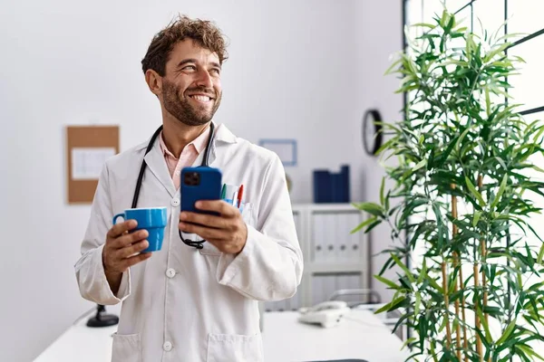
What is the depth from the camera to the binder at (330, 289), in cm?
374.8
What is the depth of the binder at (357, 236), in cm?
373.0
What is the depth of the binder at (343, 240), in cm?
371.7
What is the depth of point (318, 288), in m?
3.734
